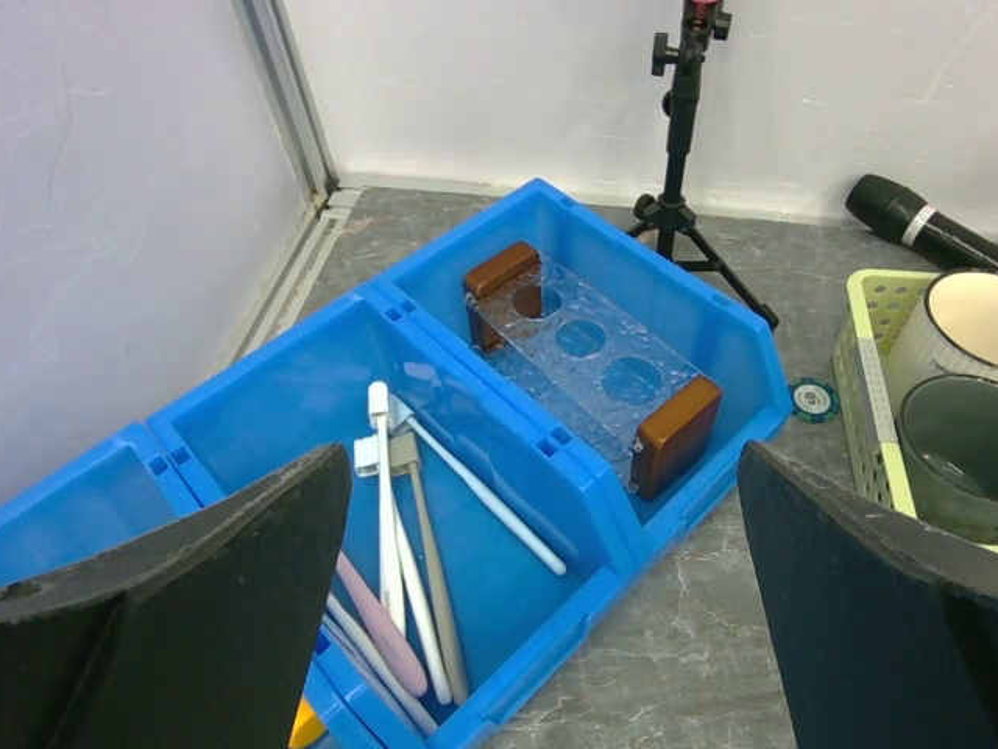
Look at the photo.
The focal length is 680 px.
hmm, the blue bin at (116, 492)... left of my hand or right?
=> Left.
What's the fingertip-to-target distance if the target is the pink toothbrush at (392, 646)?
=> Approximately 11.2 inches.
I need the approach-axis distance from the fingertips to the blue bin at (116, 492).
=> Approximately 4.2 inches.
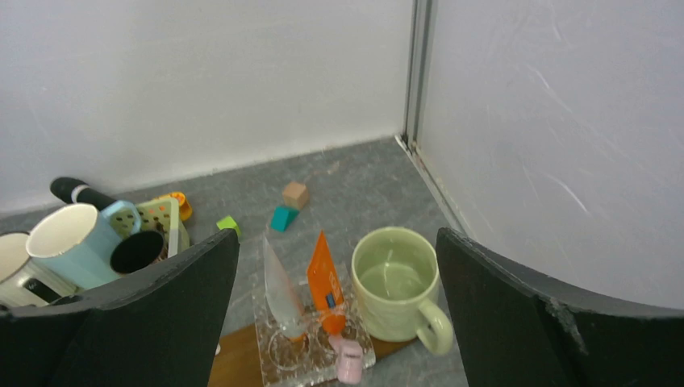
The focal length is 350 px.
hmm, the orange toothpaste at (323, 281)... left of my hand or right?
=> Left.
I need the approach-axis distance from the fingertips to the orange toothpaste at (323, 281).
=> Approximately 2.2 inches.
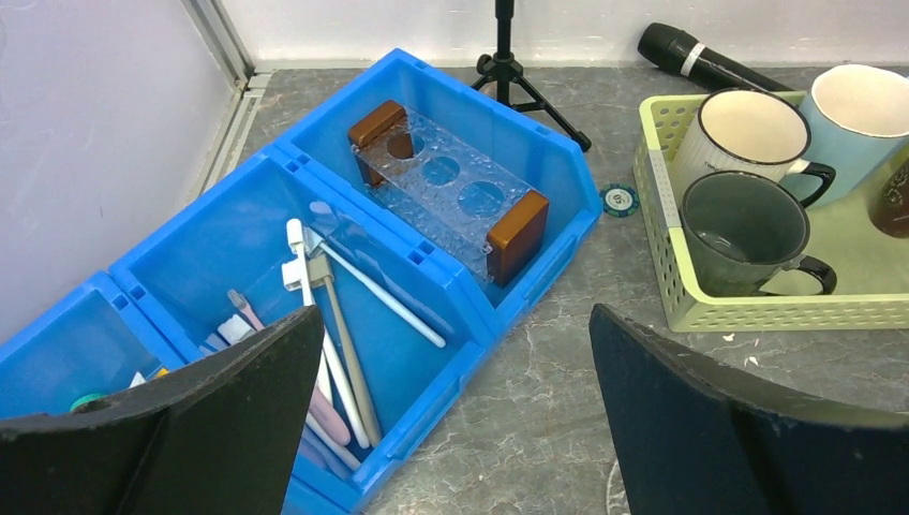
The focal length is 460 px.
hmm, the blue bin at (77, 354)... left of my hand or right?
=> Left.
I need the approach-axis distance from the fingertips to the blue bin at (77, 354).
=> Approximately 3.2 inches.
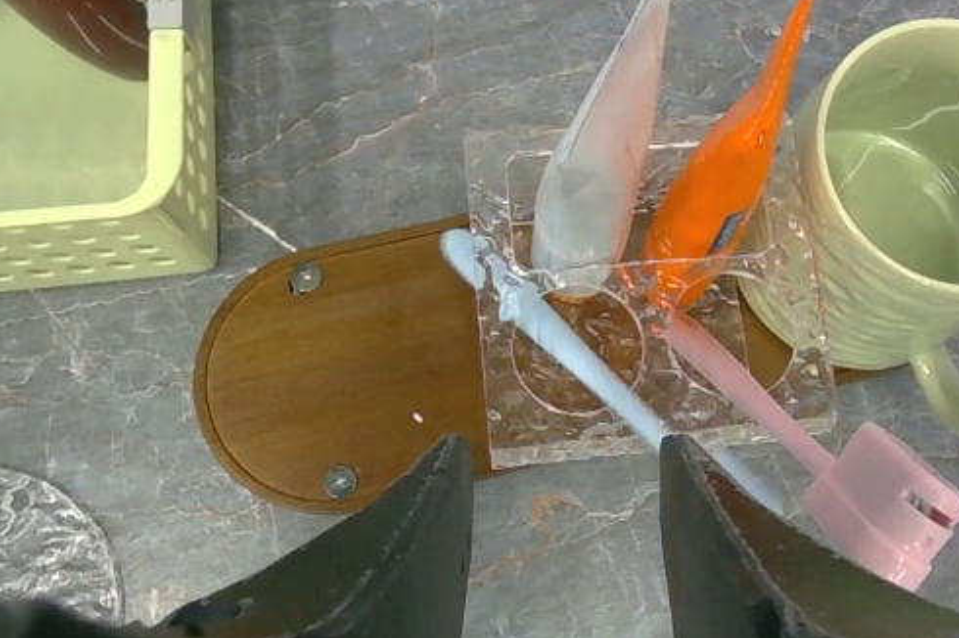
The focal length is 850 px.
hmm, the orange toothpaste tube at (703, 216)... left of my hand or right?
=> Right.
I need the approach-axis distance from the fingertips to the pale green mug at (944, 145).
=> Approximately 7.3 inches.
